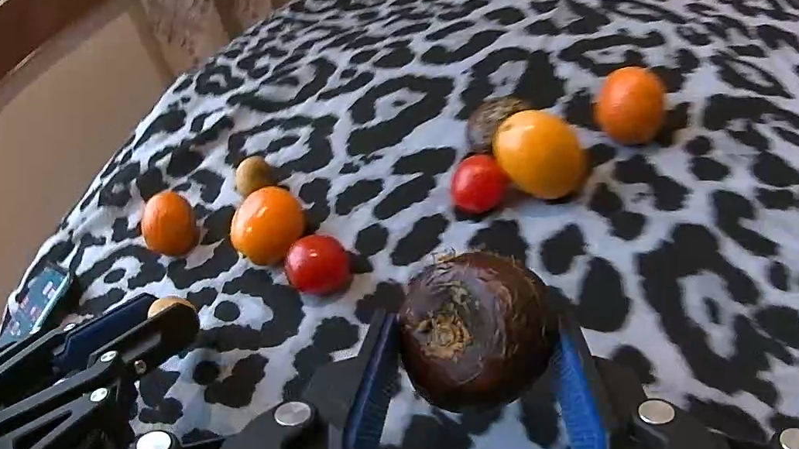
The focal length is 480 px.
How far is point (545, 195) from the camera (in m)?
0.221
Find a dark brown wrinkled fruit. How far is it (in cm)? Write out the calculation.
Position in the image: (477, 324)
Opposite edges: (467, 253), (488, 406)
Apparent span = sqrt((488 - 467)^2 + (406 - 253)^2) = 154 px
Real span ≈ 3.7 cm
Distance from the camera = focal length * real span / apparent span = 480 * 3.7 / 154 = 11.5 cm
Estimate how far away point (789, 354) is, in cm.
14.7
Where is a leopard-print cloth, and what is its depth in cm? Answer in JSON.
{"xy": [705, 258], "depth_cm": 18.6}
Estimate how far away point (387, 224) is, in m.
0.239
